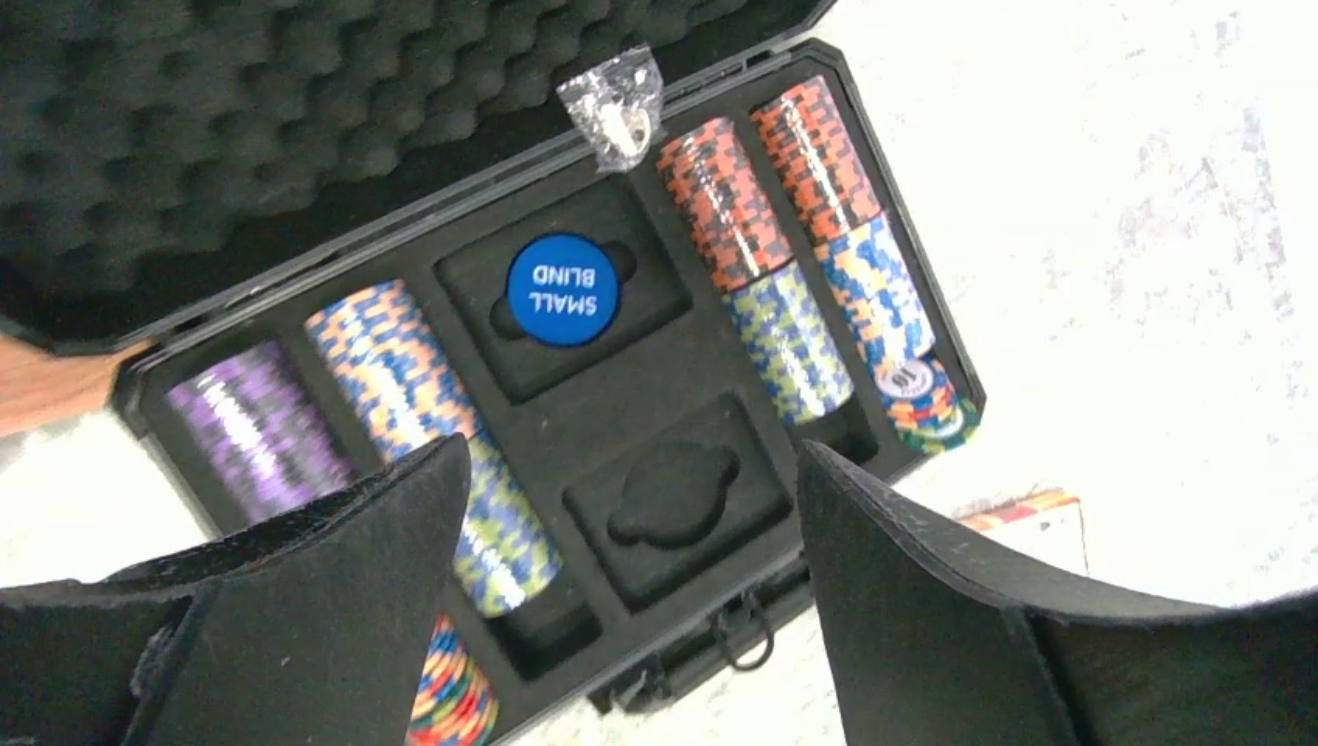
Quick check: width of the small plastic bag? Give it in inches. Return JSON. -> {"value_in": 1.4}
Quick one: depth of the small plastic bag? Give it in inches. Return JSON. -> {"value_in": 10.6}
